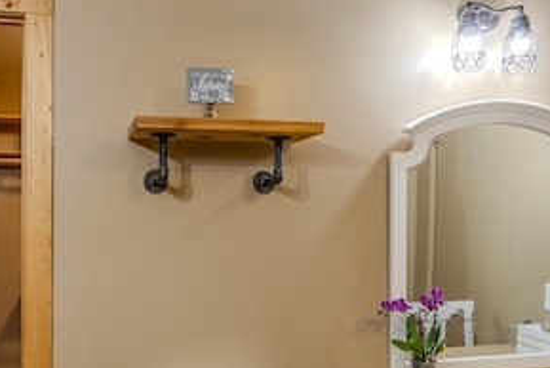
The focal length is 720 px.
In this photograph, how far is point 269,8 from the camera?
105 inches

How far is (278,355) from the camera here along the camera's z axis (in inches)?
101

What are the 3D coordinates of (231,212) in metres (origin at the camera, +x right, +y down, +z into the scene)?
(-0.15, 0.11, 2.57)

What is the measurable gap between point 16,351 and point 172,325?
3396mm

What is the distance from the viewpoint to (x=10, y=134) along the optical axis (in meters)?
5.43

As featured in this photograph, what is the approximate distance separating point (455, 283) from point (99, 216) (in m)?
1.35

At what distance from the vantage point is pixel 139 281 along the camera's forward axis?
2.47m

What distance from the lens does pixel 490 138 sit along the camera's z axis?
2.82 metres

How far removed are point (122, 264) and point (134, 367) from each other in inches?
14.1

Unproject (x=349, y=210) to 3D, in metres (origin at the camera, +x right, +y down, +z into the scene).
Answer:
(0.28, 0.10, 2.67)

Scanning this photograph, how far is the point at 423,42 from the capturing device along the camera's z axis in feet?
9.17

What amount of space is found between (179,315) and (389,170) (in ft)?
3.09

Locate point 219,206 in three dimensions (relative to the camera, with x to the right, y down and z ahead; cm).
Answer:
(-19, 9, 256)

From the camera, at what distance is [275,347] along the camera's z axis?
8.40ft

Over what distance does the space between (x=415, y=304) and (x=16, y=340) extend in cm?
376

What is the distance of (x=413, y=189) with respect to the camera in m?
2.71

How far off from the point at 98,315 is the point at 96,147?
0.57 m

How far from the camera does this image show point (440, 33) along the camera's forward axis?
2.81 m
